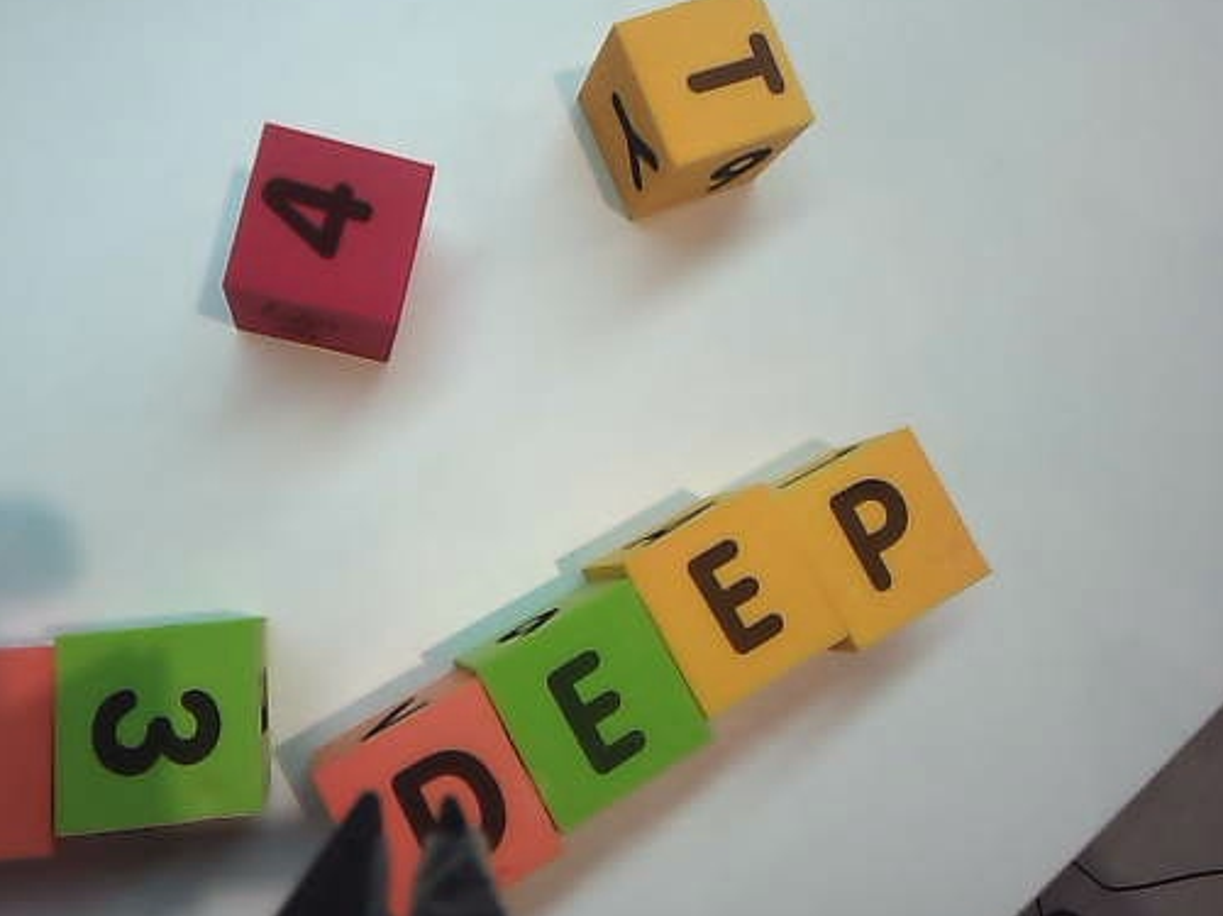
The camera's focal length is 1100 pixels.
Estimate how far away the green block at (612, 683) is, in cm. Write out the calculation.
Real size ~ 4.9 cm
Endpoints: (516, 742), (666, 651)
Size in the image = sqrt((666 - 516)**2 + (742 - 651)**2) = 175 px
Depth = focal length * real size / size in the image = 1100 * 4.9 / 175 = 30.8 cm
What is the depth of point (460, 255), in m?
0.375
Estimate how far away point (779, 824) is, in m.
0.358
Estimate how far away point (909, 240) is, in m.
0.406
